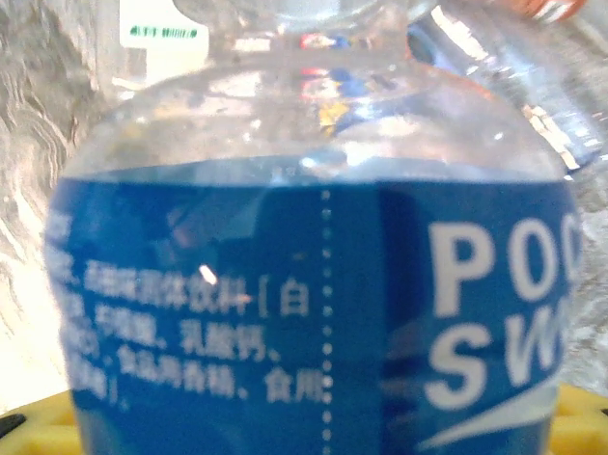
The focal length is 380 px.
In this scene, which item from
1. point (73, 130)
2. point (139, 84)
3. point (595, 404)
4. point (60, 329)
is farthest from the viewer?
point (73, 130)

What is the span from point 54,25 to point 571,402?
0.295 metres

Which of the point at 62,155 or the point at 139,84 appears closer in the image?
the point at 139,84

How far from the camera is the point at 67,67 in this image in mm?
221

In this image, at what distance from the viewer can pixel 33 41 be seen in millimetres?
221

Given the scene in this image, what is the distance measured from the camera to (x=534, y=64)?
273 millimetres

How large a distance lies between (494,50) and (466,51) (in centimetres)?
2.3

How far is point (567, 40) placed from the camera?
281 millimetres

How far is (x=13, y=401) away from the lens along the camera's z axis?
0.187 meters

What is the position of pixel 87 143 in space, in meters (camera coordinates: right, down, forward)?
(-0.121, -0.047, 0.210)

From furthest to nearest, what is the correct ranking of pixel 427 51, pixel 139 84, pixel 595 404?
pixel 427 51
pixel 139 84
pixel 595 404

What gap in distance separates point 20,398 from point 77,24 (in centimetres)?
21.3

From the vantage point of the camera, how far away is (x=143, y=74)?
0.173 m

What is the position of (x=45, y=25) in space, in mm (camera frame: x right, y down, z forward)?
(-154, -120, 224)

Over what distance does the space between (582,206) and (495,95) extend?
0.098 meters

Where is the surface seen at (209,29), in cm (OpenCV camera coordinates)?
(-4.6, -9.7, 18.4)

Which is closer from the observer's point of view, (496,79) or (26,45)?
(26,45)

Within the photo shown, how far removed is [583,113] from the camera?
0.892 feet

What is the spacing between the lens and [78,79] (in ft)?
0.725

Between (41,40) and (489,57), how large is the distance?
0.959ft

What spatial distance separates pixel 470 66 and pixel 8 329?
0.325 metres

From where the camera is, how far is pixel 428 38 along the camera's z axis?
0.263 m
